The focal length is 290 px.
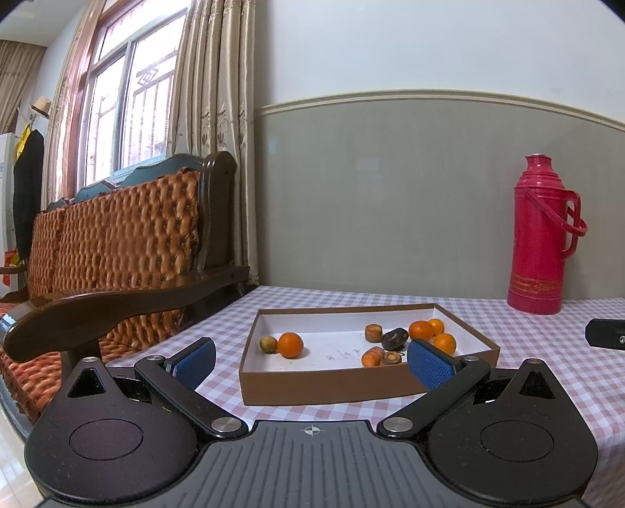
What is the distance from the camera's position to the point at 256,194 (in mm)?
842

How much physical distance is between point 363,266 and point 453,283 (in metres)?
0.246

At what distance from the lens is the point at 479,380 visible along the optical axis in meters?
0.077

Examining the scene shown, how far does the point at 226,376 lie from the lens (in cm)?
35.4

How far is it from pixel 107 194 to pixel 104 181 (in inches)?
7.32

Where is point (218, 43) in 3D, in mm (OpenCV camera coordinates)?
(-308, -753, 721)

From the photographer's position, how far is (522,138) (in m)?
0.556

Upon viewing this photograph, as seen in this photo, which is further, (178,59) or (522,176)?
(178,59)

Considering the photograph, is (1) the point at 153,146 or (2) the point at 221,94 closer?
(2) the point at 221,94

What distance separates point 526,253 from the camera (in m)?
0.527

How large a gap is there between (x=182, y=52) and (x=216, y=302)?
885 millimetres

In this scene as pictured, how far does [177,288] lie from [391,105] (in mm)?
689

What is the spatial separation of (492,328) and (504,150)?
1.492 feet

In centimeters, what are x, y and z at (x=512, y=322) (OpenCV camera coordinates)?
(42.0, 11.1, 49.6)

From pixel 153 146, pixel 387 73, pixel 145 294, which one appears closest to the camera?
pixel 145 294

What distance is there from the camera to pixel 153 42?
107.5 centimetres

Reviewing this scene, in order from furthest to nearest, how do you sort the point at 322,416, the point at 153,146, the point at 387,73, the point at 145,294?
the point at 153,146 > the point at 387,73 > the point at 145,294 > the point at 322,416

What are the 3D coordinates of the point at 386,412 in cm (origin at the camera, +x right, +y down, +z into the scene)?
(8.1, 15.5, 28.3)

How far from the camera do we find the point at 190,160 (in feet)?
2.541

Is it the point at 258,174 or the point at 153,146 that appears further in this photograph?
the point at 153,146

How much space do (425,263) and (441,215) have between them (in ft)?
0.432

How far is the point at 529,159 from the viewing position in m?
0.505

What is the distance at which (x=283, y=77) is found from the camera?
2.538 feet
